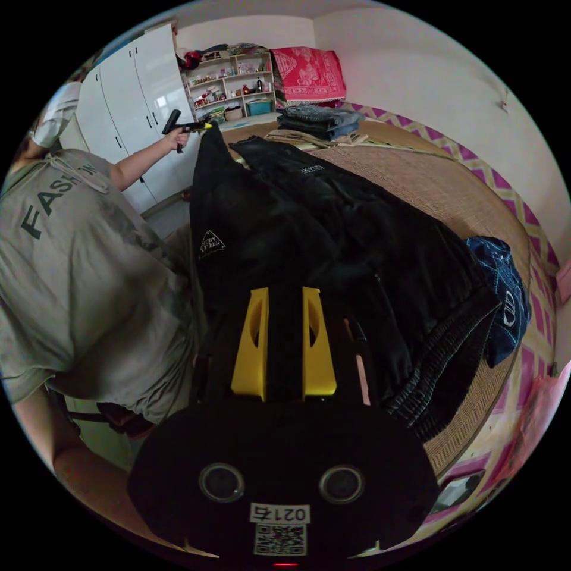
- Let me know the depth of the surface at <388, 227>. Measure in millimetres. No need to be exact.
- about 293 millimeters
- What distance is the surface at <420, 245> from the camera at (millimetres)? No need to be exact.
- about 266 millimeters
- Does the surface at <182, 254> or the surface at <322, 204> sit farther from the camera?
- the surface at <182, 254>
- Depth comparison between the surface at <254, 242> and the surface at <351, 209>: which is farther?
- the surface at <351, 209>
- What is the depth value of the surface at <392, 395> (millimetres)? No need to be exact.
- about 148 millimeters
